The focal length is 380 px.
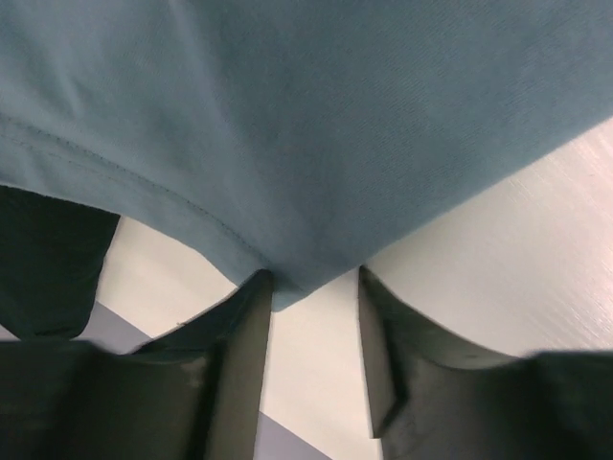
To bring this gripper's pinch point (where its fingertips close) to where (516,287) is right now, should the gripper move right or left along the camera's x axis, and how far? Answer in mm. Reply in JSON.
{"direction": "right", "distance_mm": 70}

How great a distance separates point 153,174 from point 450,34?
10.5cm

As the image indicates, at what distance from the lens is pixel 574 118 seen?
0.084 meters

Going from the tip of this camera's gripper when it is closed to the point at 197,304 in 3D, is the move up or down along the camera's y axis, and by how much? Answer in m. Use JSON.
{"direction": "down", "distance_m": 0.025}

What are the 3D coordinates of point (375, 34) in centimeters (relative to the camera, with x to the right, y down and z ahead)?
(1.5, -4.5, 8.5)

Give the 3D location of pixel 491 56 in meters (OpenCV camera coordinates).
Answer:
(0.039, -0.038, 0.081)

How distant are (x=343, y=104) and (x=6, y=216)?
17.0 cm

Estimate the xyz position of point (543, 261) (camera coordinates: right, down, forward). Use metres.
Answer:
(0.074, 0.010, 0.117)

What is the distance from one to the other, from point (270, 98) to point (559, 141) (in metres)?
0.074

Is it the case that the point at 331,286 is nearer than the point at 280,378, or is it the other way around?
the point at 331,286

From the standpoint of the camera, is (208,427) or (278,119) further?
(278,119)

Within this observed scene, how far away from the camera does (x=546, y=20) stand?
0.242 ft

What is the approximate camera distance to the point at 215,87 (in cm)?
10.7

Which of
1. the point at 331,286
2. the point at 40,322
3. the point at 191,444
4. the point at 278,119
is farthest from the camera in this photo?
the point at 40,322

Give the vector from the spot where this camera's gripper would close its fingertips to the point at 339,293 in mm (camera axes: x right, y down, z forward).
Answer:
(12, 9, 18)

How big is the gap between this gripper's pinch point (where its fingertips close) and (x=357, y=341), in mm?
58

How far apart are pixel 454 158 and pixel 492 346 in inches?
3.69

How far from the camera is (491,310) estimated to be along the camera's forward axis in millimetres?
140

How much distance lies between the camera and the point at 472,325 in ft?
0.488

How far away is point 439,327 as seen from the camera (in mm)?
88

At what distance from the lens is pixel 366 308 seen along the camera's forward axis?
115mm

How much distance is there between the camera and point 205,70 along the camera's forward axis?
0.343ft

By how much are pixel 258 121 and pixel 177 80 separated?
0.090 feet

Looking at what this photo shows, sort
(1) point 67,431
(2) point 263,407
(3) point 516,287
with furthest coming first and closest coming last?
(2) point 263,407
(3) point 516,287
(1) point 67,431

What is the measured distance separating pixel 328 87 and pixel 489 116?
0.041 m

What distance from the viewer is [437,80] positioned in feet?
0.288

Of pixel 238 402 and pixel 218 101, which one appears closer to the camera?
pixel 238 402
